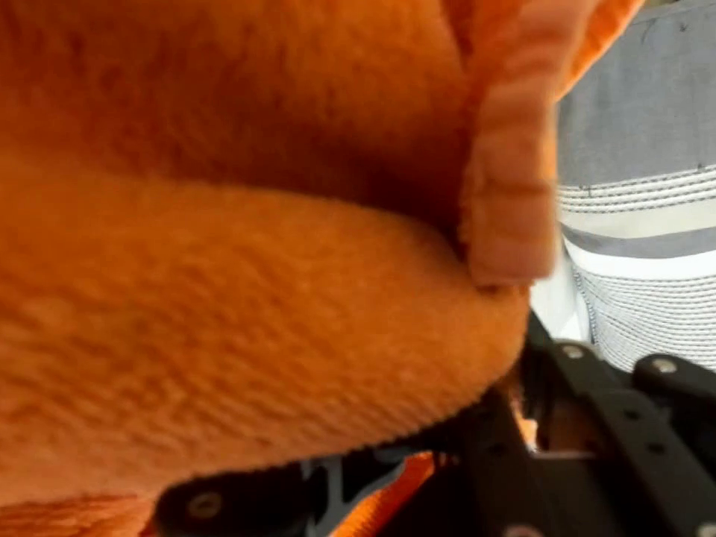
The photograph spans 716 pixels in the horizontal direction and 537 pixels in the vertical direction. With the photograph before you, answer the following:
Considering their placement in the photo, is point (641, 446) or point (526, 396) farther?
point (526, 396)

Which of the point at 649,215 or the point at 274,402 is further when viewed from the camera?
the point at 649,215

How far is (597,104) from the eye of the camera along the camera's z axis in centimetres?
32.2

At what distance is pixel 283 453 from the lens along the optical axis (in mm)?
71

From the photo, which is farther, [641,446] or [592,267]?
[592,267]

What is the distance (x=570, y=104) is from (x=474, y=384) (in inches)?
11.17

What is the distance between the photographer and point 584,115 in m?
0.33

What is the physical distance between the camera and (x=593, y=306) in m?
0.48

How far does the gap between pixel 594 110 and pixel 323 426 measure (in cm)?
31.3

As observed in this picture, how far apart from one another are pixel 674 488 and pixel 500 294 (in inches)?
1.59

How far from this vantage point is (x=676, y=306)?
397 mm

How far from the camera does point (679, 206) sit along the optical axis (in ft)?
1.05

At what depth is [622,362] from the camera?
1.710ft

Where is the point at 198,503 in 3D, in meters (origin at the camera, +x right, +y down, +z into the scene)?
(-0.024, 0.036, 0.084)

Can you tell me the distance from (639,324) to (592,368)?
378 millimetres

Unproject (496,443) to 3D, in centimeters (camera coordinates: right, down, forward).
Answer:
(2.3, 2.8, 8.8)

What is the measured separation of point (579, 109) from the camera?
12.81 inches

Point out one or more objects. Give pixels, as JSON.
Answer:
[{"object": "towel", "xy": [197, 314]}]
